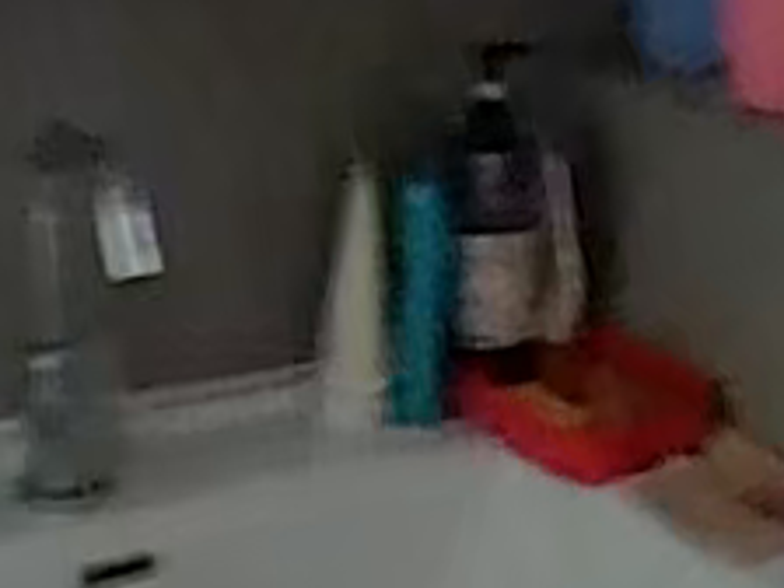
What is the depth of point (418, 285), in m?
1.27
